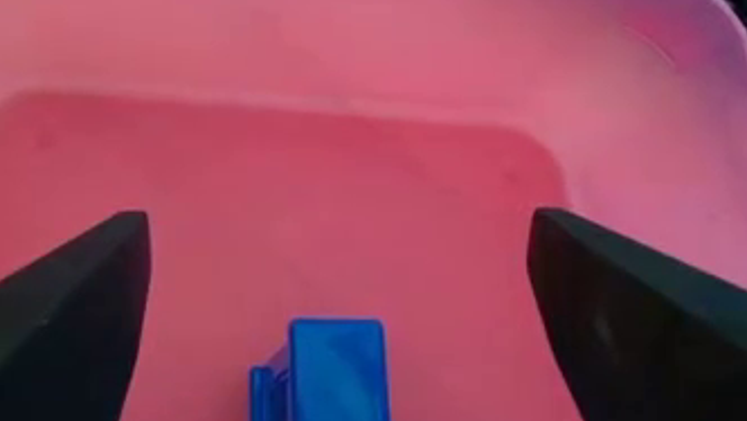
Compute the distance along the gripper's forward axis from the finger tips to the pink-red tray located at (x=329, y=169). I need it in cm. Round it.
9 cm

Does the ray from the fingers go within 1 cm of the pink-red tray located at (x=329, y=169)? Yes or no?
no

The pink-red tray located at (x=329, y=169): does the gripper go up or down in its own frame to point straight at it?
down

